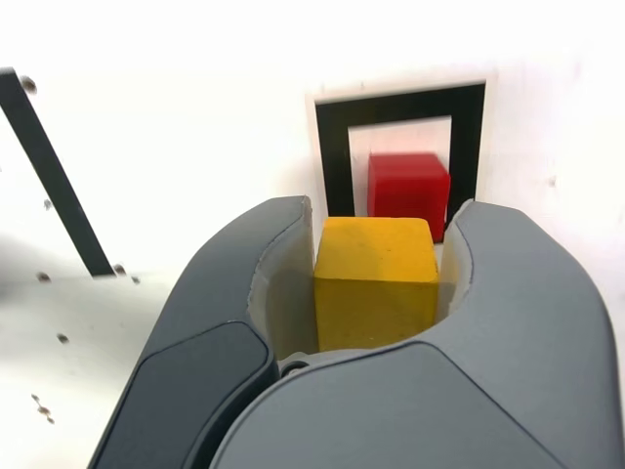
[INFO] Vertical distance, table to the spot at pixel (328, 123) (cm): 0.0
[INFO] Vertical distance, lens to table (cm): 23.2
